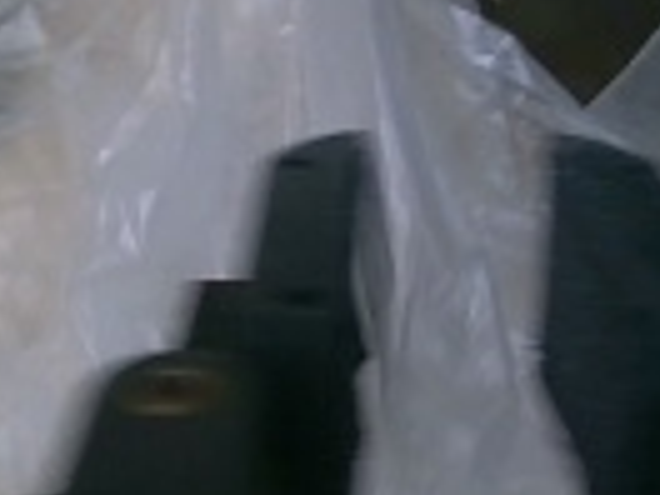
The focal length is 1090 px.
**Next: the spot at 302,67 or the spot at 617,322, which is closer to the camera?**
The spot at 617,322

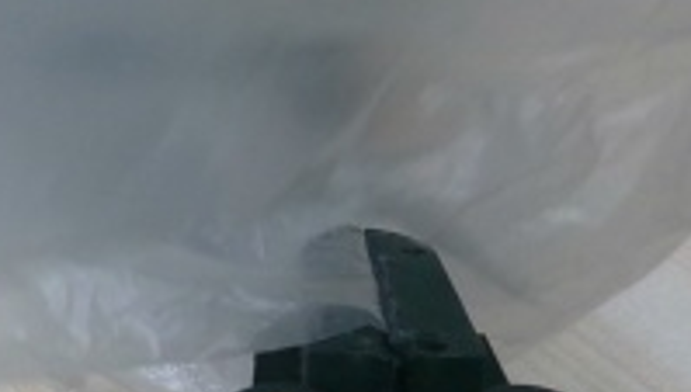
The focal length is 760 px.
**Next: the spot at 432,60 or the spot at 633,379, which is closer to the camera?**
The spot at 633,379

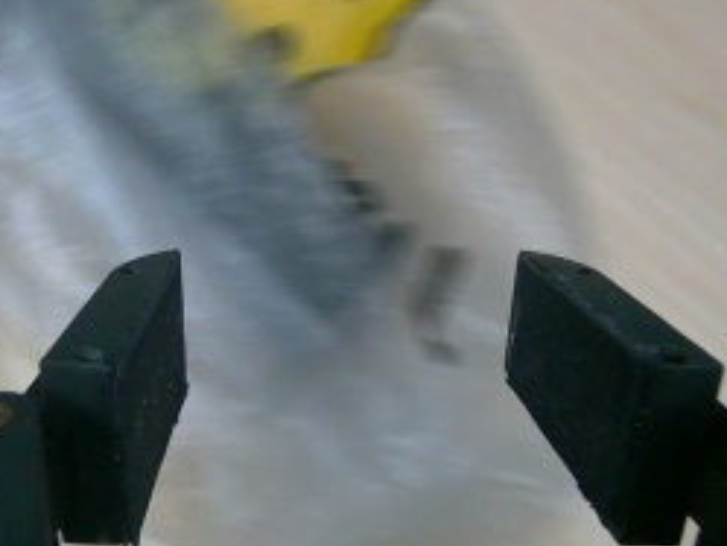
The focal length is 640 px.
**Next: the spot at 672,483 or the spot at 369,360, which is closer to the camera?**
The spot at 672,483

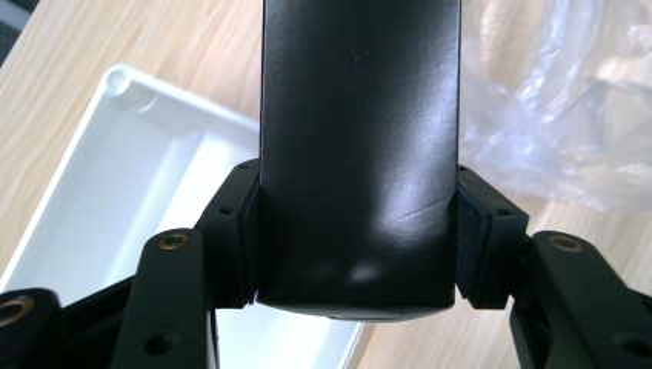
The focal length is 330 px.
**Next: the spot at 520,31 or the spot at 431,268, which is closer to the camera?**
The spot at 431,268

